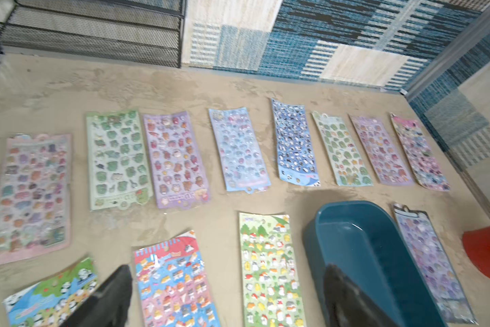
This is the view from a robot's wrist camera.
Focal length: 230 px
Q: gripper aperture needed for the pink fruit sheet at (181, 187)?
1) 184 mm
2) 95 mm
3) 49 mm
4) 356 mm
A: 2) 95 mm
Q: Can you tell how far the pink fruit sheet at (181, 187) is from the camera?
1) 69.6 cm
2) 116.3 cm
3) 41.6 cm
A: 3) 41.6 cm
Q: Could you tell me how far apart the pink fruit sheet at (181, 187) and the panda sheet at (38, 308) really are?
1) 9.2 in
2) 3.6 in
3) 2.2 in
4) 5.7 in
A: 1) 9.2 in
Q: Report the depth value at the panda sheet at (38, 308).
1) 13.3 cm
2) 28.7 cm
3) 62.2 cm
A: 2) 28.7 cm
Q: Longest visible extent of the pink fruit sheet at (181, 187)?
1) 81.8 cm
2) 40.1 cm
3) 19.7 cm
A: 3) 19.7 cm
